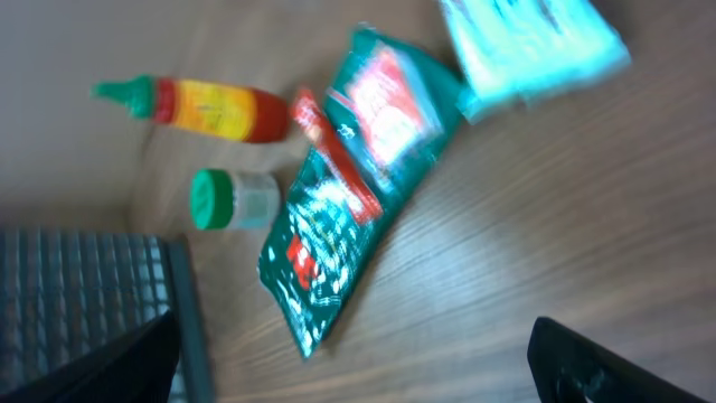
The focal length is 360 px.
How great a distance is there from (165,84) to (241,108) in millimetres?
71

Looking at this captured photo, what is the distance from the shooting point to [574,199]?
0.206 meters

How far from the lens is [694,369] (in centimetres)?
17.0

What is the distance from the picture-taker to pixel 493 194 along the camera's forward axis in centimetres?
24.1

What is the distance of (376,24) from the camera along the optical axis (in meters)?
0.321

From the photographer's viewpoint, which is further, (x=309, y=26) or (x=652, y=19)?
(x=309, y=26)

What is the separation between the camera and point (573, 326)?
0.206m

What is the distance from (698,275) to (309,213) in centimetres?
28.2

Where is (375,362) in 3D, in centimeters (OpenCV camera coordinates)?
(1.8, 14.1, 31.6)

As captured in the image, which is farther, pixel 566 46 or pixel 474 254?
pixel 474 254

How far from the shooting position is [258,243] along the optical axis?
46.3 cm

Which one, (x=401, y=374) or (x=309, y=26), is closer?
(x=401, y=374)

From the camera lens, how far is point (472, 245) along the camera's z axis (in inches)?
9.88

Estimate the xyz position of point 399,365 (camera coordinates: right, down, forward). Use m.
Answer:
(0.037, 0.135, 0.296)

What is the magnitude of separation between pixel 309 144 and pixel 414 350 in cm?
22.6

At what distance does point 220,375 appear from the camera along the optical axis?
0.542 meters

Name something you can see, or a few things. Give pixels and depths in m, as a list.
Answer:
- green foil pouch (337, 225): 0.332 m
- small green-capped jar (233, 198): 0.377 m

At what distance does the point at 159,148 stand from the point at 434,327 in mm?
733
